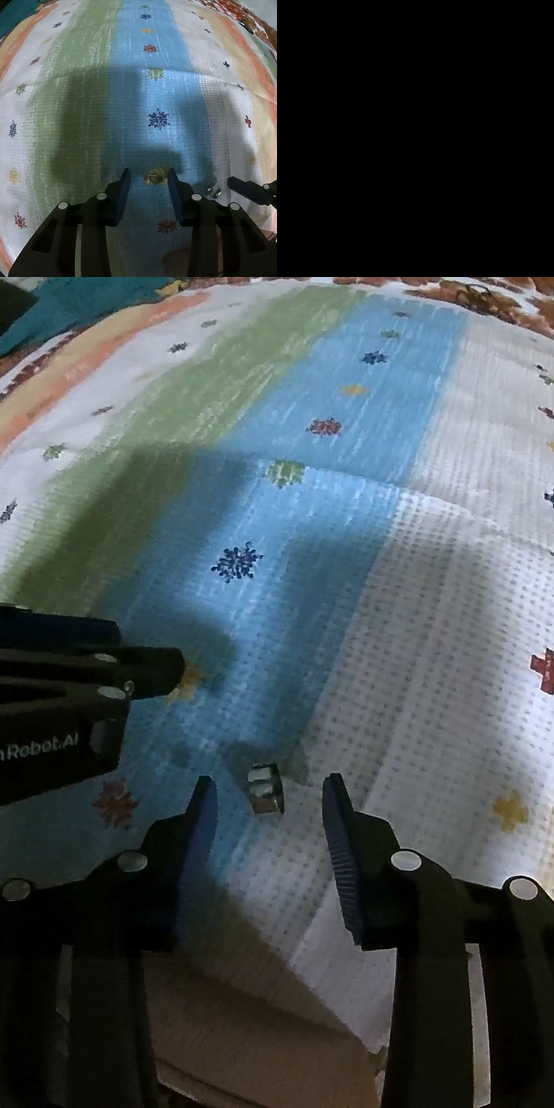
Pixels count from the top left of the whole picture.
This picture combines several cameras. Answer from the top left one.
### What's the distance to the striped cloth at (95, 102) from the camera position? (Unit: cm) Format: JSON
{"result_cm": 13.2}

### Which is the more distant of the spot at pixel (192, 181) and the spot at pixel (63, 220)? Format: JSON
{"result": "spot at pixel (192, 181)"}

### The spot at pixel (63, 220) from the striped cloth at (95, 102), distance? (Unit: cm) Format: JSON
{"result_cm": 11.4}

